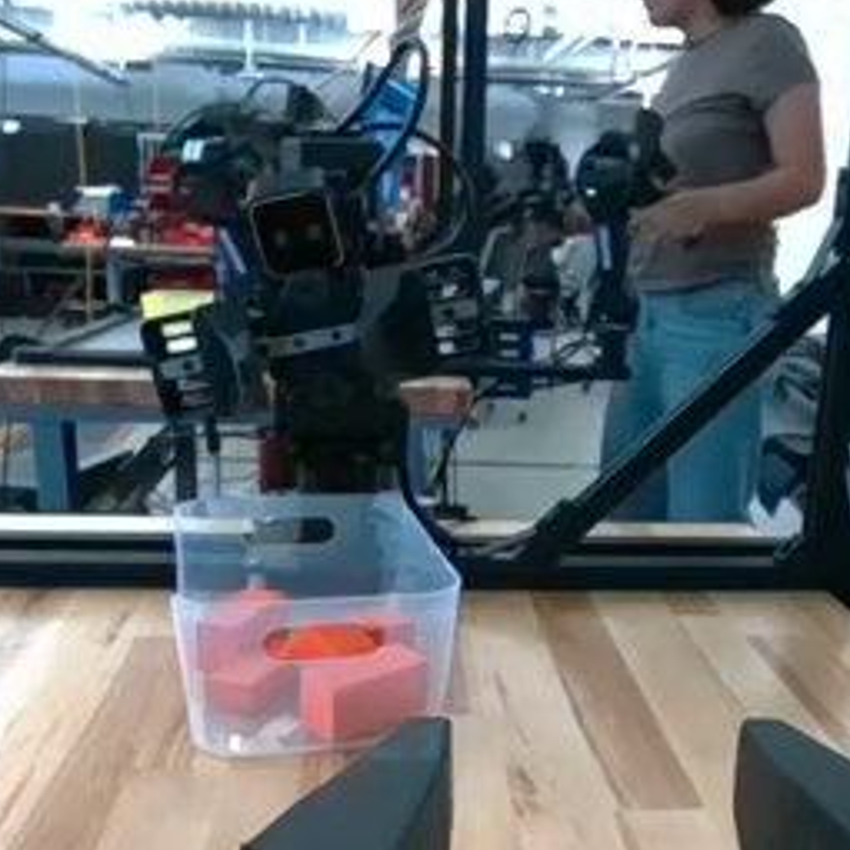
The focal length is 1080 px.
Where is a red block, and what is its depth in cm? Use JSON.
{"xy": [361, 695], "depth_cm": 54.1}
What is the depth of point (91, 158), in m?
4.483
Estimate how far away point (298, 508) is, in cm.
69.6
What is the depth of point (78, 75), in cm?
443.3
